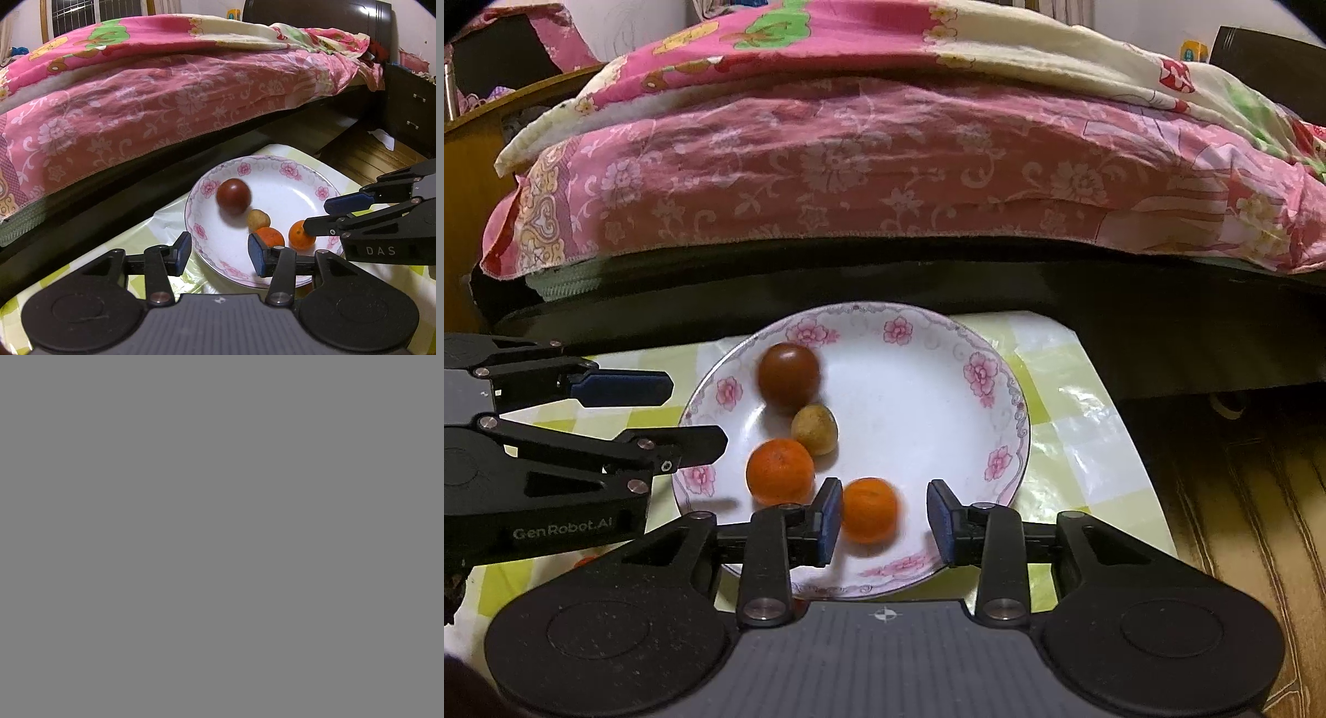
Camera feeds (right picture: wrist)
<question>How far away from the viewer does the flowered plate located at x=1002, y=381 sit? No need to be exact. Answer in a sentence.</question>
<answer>The flowered plate located at x=1002, y=381 is at a depth of 8 inches.</answer>
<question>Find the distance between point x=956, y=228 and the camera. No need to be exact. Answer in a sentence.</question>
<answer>Along the camera's viewing axis, point x=956, y=228 is 10 inches out.</answer>
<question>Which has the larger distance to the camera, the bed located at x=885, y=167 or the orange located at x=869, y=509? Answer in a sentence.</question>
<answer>Given the bed located at x=885, y=167 and the orange located at x=869, y=509, the farther one from the lens is the bed.</answer>
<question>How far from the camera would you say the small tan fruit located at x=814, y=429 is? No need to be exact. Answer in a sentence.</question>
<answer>In this image, the depth of the small tan fruit located at x=814, y=429 is roughly 8 inches.</answer>
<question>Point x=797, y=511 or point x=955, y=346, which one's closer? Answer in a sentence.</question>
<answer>Looking at point x=955, y=346 and point x=797, y=511, what sits nearer the lens is point x=797, y=511.</answer>
